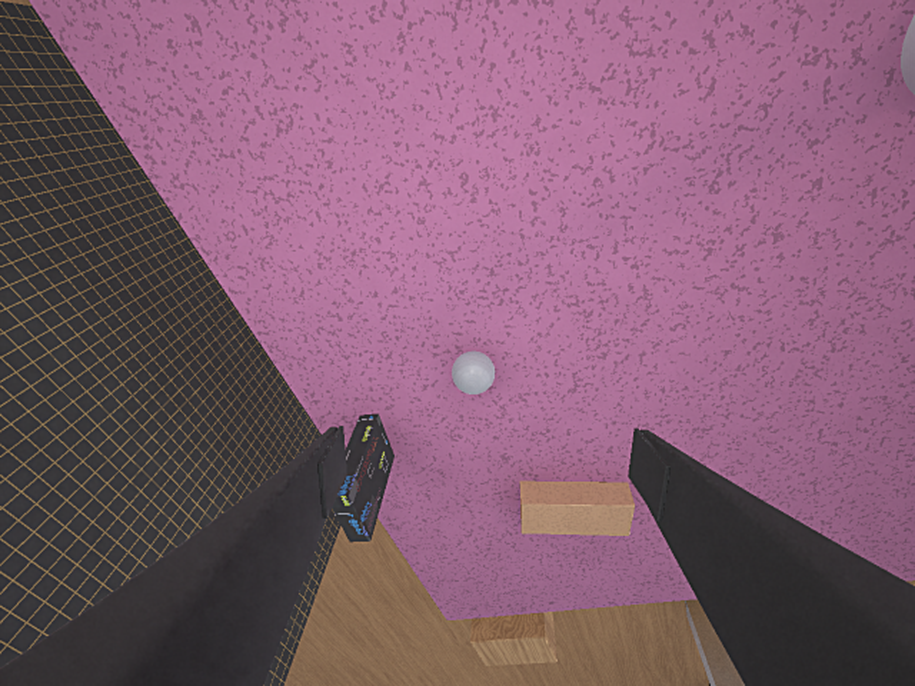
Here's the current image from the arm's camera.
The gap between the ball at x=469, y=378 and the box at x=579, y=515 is 16 centimetres.
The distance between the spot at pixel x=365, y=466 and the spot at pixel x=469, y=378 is 15 centimetres.
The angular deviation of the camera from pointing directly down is 32°.
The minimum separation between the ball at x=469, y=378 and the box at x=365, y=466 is 11 centimetres.
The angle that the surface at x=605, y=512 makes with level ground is 2°.
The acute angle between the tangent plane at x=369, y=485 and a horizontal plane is 90°.
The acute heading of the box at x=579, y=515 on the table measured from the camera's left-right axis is 5°.
